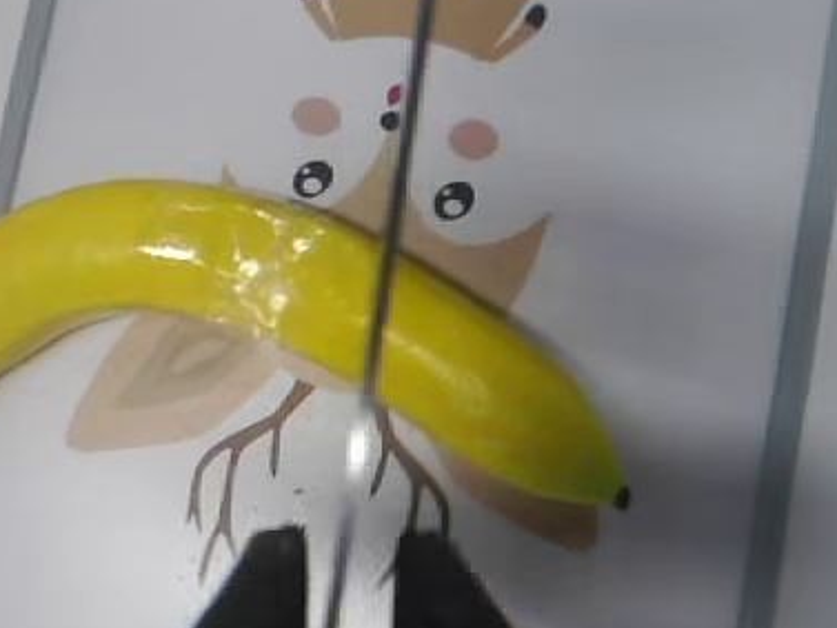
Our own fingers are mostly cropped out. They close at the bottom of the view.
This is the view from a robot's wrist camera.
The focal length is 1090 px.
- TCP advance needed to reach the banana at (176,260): 144 millimeters
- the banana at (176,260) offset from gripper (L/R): left: 40 millimeters
